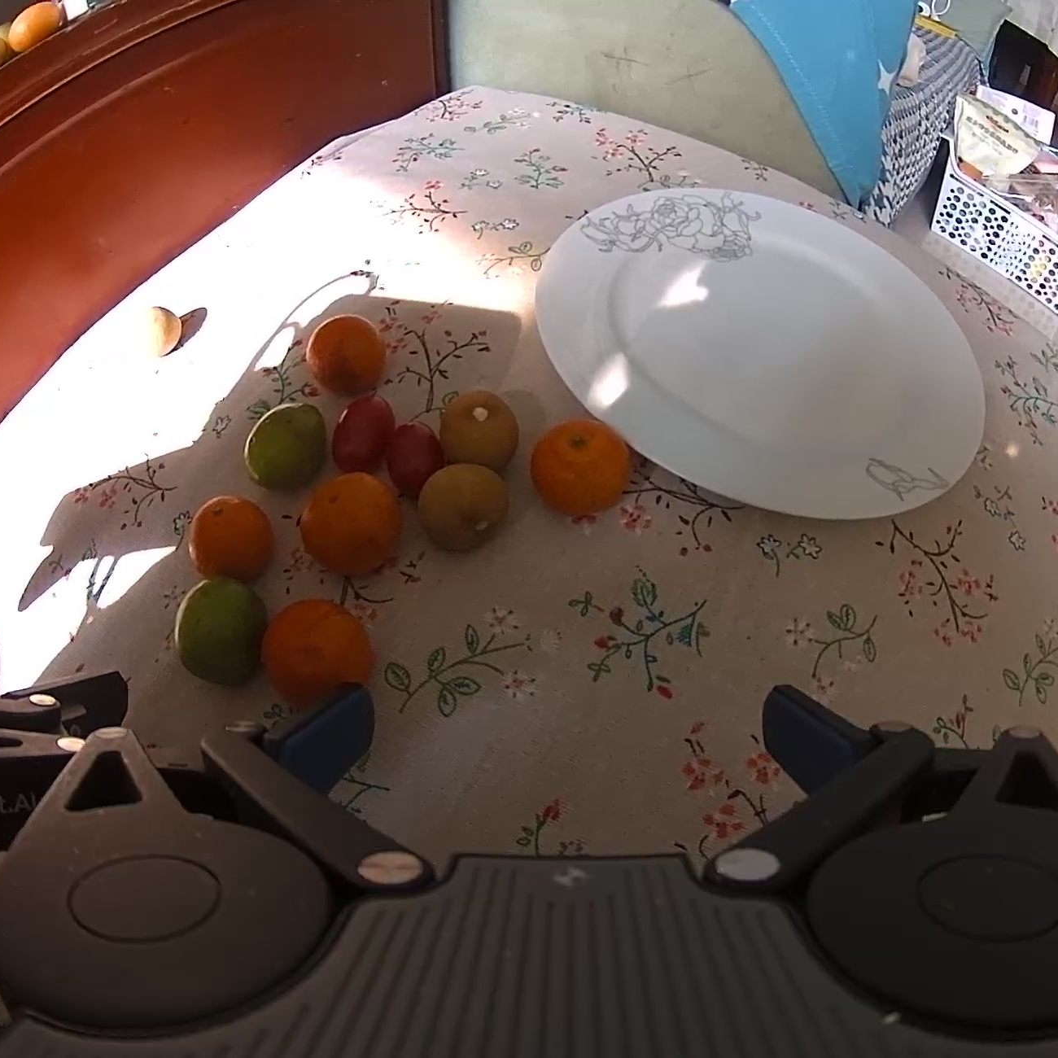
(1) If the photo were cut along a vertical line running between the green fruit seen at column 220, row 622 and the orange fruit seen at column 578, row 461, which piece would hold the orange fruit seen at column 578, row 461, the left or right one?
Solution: Right.
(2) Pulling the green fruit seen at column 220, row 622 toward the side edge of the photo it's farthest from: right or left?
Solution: Right.
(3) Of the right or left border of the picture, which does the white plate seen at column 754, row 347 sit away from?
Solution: Left.
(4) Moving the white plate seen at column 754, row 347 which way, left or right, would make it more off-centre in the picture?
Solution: Right.
